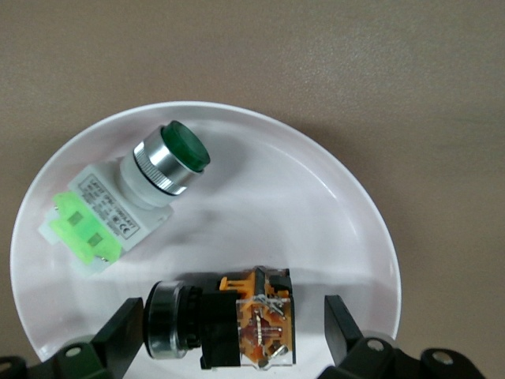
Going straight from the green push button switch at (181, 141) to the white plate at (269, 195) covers 4.8 centimeters.
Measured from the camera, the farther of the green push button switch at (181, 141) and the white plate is the white plate.
